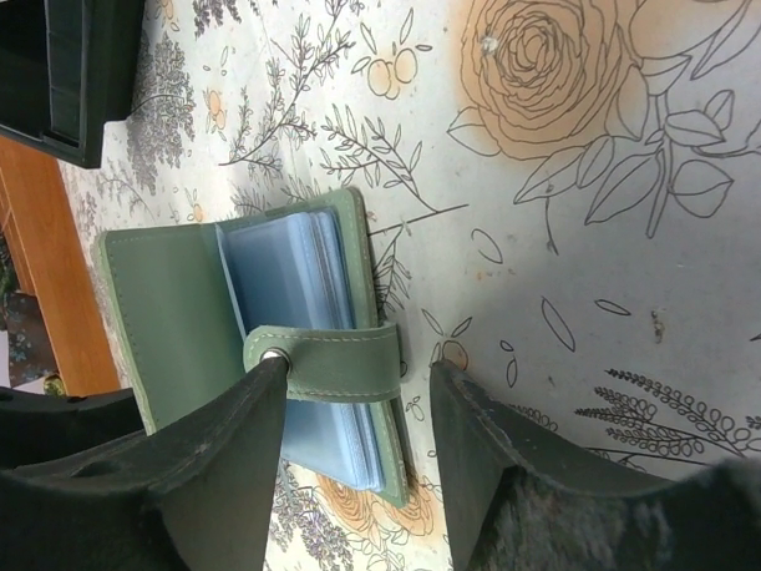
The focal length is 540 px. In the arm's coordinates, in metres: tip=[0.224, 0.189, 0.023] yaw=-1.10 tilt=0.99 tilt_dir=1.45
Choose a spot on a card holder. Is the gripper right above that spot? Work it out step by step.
Card holder: at (189, 352)
Going straight down, the gripper lands at: (370, 366)
Error right in the image ≈ -0.059 m
Error up in the image ≈ -0.009 m, after correcting for the viewing angle (in raw pixels, the point is above the landing spot)
Image right, in the arm's axes = (cos(yaw), sin(yaw)) = (cos(-1.10), sin(-1.10)) = (0.454, -0.891)
Image up, in the arm's axes = (-sin(yaw), cos(yaw)) = (0.891, 0.454)
Move = error right × image right + error up × image up = -0.059 × (0.454, -0.891) + (-0.009) × (0.891, 0.454) = (-0.035, 0.048) m
New position = tip + move = (0.224, 0.189) + (-0.035, 0.048) = (0.189, 0.237) m
Length of the move = √((-0.035)² + 0.048²) = 0.059 m
Lined up (within 0.02 m)? 0.059 ≥ 0.02, so no
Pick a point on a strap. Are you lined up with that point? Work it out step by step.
Strap: at (343, 360)
Going straight down, the gripper lands at: (370, 366)
Error right in the image ≈ -0.007 m
Error up in the image ≈ 0.001 m
Image right, in the arm's axes = (cos(yaw), sin(yaw)) = (cos(-1.10), sin(-1.10)) = (0.454, -0.891)
Image up, in the arm's axes = (-sin(yaw), cos(yaw)) = (0.891, 0.454)
Move = error right × image right + error up × image up = -0.007 × (0.454, -0.891) + 0.001 × (0.891, 0.454) = (-0.002, 0.007) m
New position = tip + move = (0.224, 0.189) + (-0.002, 0.007) = (0.222, 0.196) m
Length of the move = √((-0.002)² + 0.007²) = 0.007 m
Lined up (within 0.02 m)? 0.007 < 0.02, so yes
